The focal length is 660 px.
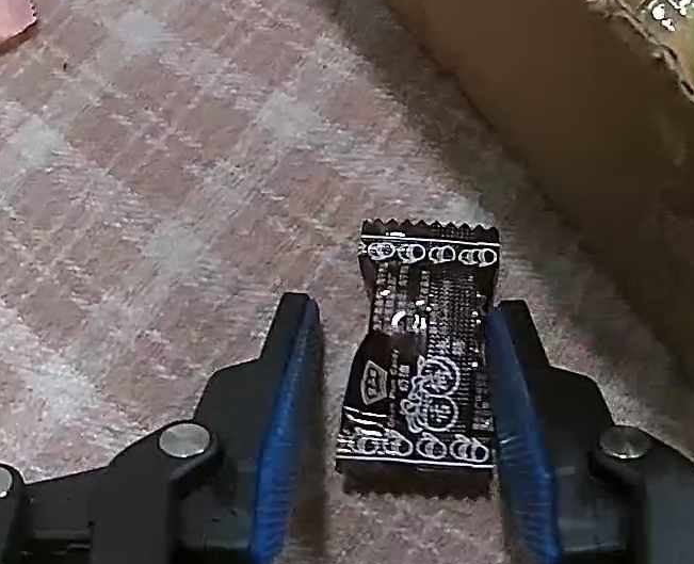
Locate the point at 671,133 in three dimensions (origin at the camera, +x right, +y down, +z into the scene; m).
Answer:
(0.043, -0.018, 0.078)

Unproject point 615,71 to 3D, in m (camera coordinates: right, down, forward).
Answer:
(0.037, -0.028, 0.081)

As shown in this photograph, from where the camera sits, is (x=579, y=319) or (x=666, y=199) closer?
(x=666, y=199)

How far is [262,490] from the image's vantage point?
7.9cm

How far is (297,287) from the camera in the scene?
0.134m

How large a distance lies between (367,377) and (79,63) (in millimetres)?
106

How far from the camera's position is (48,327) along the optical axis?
0.133 meters

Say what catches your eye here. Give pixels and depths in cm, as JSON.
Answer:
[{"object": "black candy", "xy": [424, 363], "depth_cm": 12.0}]

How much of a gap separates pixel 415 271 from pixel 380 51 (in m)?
0.056

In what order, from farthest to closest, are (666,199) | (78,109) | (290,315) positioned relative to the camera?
(78,109) → (290,315) → (666,199)

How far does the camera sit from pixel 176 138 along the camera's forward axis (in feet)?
0.473

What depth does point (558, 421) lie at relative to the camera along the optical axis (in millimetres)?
87

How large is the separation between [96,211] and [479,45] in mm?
90

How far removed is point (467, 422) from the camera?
11.7cm

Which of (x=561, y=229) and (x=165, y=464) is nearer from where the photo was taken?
(x=165, y=464)

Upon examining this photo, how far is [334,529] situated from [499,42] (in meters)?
0.095

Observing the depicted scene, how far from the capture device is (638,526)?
66 mm

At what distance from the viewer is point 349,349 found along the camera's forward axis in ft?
0.426
